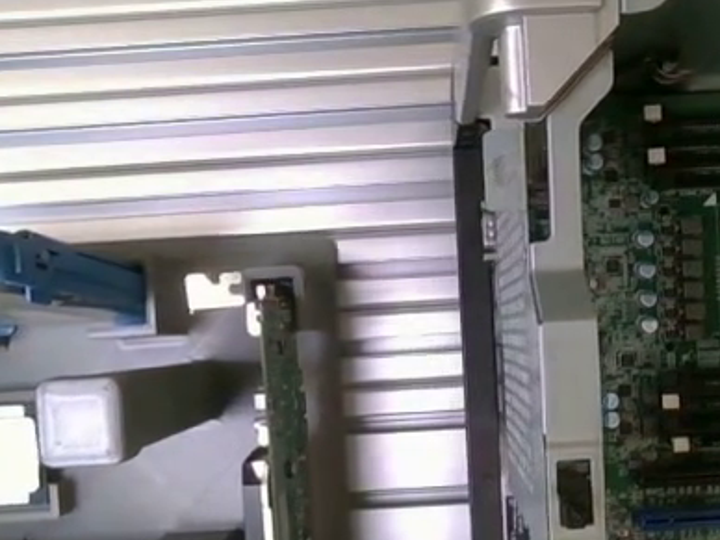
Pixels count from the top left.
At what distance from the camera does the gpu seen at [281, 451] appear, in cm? Close to 31.1 cm.
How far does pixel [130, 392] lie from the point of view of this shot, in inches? Looks like 10.0 in.
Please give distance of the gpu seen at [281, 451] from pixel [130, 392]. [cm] Around 8.0 cm.
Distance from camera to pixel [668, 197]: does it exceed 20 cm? yep
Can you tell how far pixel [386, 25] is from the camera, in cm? It's roughly 39.1 cm from the lens.
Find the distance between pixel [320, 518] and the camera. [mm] Maybe 367 mm.
